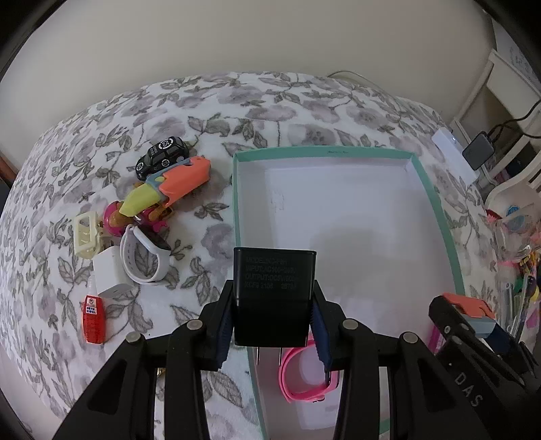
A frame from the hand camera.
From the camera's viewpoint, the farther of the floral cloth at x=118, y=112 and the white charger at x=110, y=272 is the floral cloth.
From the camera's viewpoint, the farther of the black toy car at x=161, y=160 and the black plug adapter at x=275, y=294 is the black toy car.
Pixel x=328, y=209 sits 21 cm from the camera.
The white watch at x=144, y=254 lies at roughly 19 cm from the camera.
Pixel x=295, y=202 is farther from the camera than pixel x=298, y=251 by 11 cm.
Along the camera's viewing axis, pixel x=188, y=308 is 17 cm out.
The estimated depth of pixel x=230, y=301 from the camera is 10 cm.
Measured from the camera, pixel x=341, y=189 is 22 cm away.
